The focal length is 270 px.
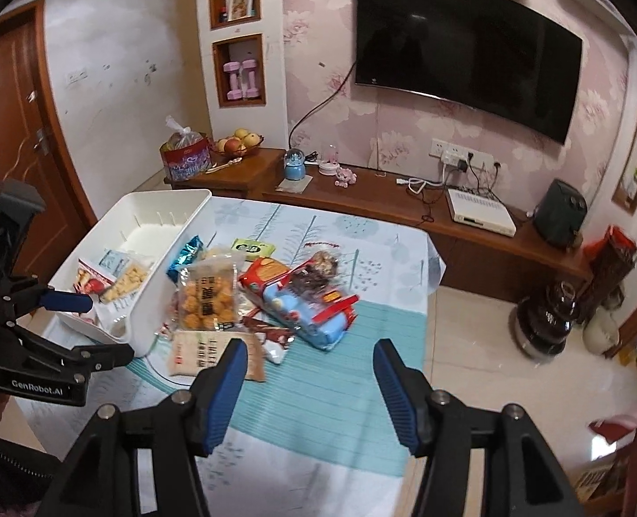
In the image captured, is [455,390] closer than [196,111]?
Yes

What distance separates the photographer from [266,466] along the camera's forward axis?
0.718 ft

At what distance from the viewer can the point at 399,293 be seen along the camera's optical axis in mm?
392

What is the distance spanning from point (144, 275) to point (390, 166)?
125.0 centimetres

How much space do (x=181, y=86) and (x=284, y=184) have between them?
1.876m

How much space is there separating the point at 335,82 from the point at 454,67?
563mm

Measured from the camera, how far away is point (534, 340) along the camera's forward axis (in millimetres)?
912

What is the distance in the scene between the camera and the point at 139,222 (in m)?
0.520

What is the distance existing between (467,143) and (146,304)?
137.9cm

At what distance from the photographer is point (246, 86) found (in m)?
1.167

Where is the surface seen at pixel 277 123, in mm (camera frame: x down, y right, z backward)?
(-682, -200, -1227)

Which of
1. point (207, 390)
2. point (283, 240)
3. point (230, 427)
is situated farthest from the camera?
point (283, 240)

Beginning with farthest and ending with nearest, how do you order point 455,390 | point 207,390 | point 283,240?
point 455,390, point 283,240, point 207,390

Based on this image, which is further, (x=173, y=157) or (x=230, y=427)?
(x=173, y=157)

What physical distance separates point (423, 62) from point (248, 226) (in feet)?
3.368

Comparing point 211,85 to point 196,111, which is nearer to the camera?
point 211,85

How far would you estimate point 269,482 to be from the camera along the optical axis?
0.674 feet

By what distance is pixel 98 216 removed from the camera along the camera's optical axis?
1.551 m

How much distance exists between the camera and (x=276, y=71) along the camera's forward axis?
1035 millimetres

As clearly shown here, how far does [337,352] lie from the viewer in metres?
0.325

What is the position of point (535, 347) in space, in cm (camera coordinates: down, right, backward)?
(39.1, 100.3, -89.2)

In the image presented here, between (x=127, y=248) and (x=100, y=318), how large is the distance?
24.1 centimetres

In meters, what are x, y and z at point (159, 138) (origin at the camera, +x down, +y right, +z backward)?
(-1.102, -1.411, -1.951)
